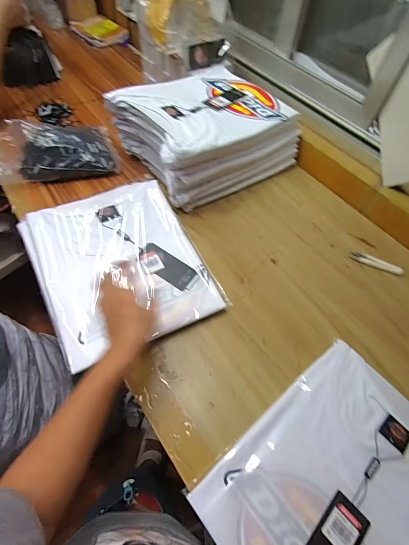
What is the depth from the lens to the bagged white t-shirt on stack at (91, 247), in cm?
52.0
